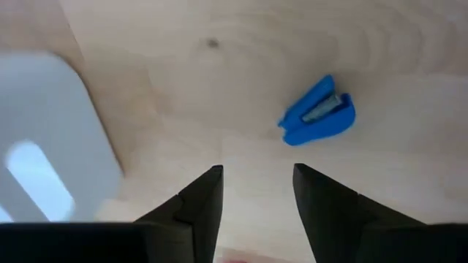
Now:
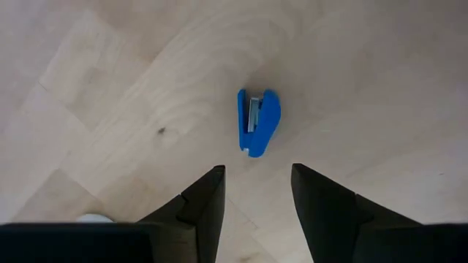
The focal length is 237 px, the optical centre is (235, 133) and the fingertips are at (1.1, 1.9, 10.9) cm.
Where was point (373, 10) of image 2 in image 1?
out of view
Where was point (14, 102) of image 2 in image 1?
out of view
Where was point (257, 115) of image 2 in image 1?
[324, 112]
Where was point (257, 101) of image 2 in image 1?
[336, 103]
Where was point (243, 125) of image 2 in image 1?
[304, 111]
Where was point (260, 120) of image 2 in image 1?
[326, 121]
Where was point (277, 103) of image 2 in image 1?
[353, 118]
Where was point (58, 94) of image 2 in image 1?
out of view
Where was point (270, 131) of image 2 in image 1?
[326, 134]
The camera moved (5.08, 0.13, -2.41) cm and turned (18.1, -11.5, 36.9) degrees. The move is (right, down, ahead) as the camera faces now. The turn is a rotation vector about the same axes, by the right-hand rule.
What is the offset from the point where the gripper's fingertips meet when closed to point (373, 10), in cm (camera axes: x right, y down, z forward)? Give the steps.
Same point in image 1: out of view, so can't triangulate
Estimated depth ≈ 12.3 cm
Right of the camera = (x - centre x) × depth / focal length = (373 - 235) × 12.3 / 237 = 7.2 cm
Down from the camera = (y - centre y) × depth / focal length = (10 - 133) × 12.3 / 237 = -6.4 cm
From the fingertips = (right, down, depth) - fingertips = (7.2, -6.4, 12.3) - (1.1, 1.9, 10.9) = (6.1, -8.3, 1.4) cm
Between the fingers? no
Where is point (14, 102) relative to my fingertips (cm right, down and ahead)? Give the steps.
Same point in image 1: out of view, so can't triangulate
Estimated depth ≈ 17.3 cm
Right of the camera ≈ -16.4 cm
Down from the camera ≈ -2.3 cm
From the fingertips = (right, down, depth) - fingertips = (-16.4, -2.3, 17.3) - (1.1, 1.9, 10.9) = (-17.5, -4.2, 6.4) cm
Between the fingers? no
